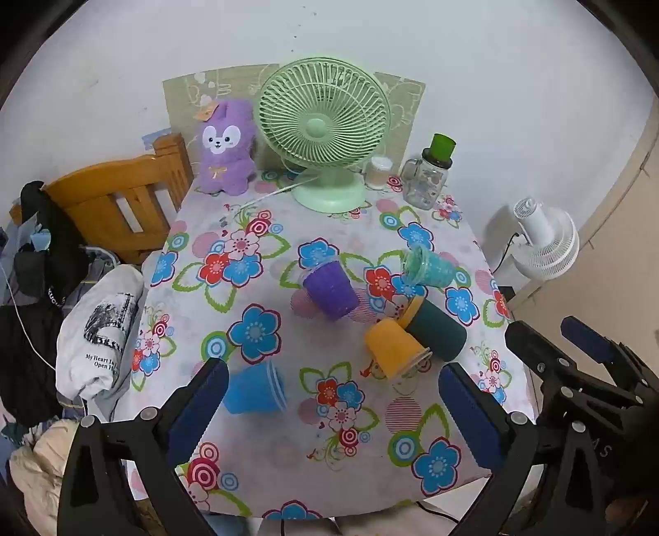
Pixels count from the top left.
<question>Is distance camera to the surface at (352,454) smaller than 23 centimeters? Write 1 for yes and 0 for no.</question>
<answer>0</answer>
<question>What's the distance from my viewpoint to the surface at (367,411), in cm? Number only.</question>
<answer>32.9</answer>
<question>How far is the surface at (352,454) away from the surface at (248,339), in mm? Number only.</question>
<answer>229</answer>
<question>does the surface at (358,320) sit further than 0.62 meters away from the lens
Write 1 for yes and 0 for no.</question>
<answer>0</answer>
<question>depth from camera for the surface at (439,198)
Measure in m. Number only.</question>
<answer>0.619</answer>
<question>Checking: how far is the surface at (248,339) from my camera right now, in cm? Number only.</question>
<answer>36.7</answer>
